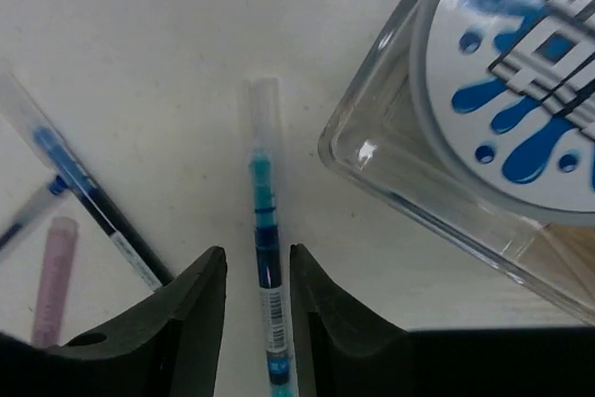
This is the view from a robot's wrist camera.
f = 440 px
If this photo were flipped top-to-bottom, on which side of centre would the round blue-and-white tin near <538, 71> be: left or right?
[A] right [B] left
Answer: A
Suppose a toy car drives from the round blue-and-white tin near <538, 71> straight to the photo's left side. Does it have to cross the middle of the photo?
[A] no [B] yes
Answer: B
